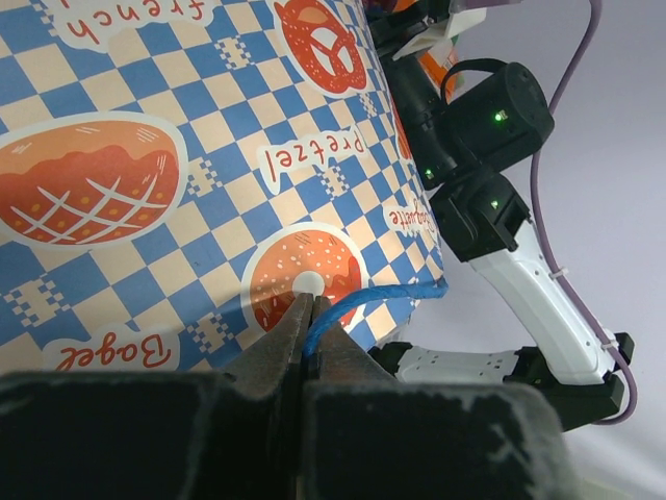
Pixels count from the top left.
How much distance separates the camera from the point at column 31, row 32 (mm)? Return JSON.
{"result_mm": 133}
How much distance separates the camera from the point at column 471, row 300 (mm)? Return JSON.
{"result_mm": 900}
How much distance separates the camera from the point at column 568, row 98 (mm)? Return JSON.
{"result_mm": 729}
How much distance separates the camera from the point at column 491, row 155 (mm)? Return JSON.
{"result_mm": 341}
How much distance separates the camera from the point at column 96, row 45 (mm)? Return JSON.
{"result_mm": 138}
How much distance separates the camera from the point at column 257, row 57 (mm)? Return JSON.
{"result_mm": 166}
